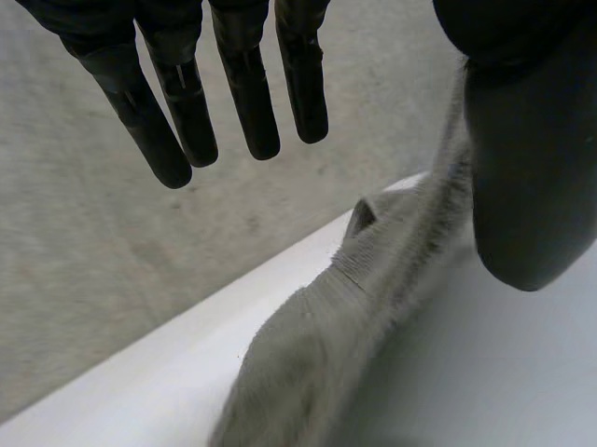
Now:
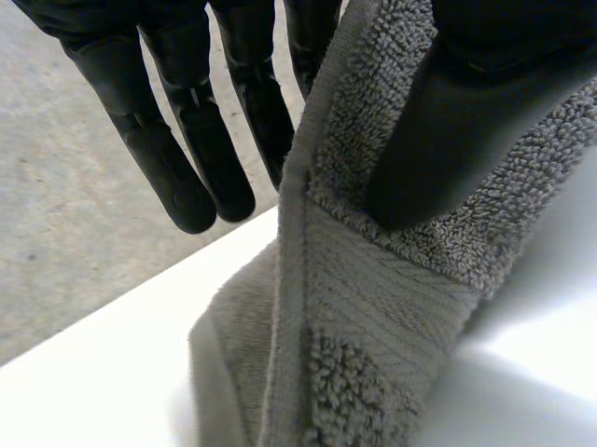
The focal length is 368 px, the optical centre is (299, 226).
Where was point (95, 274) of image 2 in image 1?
[27, 367]
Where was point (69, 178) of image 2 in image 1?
[5, 261]
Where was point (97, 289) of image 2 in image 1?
[28, 384]
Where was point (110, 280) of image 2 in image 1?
[44, 373]
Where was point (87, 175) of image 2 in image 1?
[27, 257]
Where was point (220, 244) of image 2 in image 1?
[172, 328]
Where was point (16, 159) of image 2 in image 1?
out of view
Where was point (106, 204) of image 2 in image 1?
[47, 287]
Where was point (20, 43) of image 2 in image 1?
out of view
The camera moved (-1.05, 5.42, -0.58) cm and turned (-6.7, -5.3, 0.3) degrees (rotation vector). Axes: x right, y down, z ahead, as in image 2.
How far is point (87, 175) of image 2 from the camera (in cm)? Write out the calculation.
Match in image 1: (27, 257)
Lens distortion: small
With the camera's turn undone = (27, 257) rotated by (6.7, 5.3, -0.3) degrees = (77, 215)
Shift in y = 215 - 175 = 40 px
Pixels from centre = 215 - 226 = -11 px
Depth = (focal length · move down - pixels from centre · move ahead) / shift = (368 · 5.42 - (-11) · (-0.58)) / 40 = (1994.56 - 6.38) / 40 = 1988.18 / 40 = 49.7 cm
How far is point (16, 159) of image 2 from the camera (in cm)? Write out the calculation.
Match in image 1: out of view, so can't triangulate
Estimated depth ≈ 45.0 cm
